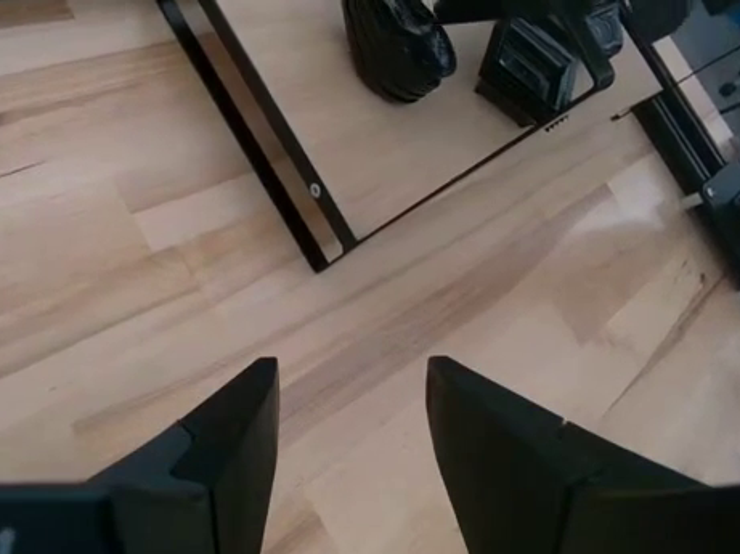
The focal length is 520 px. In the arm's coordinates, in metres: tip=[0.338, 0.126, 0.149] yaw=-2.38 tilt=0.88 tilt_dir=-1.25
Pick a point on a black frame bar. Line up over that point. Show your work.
Black frame bar: pixel (264, 171)
Where the gripper would land: (176, 460)
Error right in the image ≈ 0.031 m
Error up in the image ≈ 0.163 m
Image right, in the arm's axes = (cos(yaw), sin(yaw)) = (cos(-2.38), sin(-2.38)) = (-0.724, -0.690)
Image up, in the arm's axes = (-sin(yaw), cos(yaw)) = (0.690, -0.724)
Move = error right × image right + error up × image up = 0.031 × (-0.724, -0.690) + 0.163 × (0.690, -0.724) = (0.090, -0.139) m
Target = tip + move = (0.338, 0.126) + (0.090, -0.139) = (0.428, -0.013) m
Distance to move = √(0.090² + (-0.139)²) = 0.166 m
Lined up before the move (within 0.02 m)? 0.166 ≥ 0.02, so no
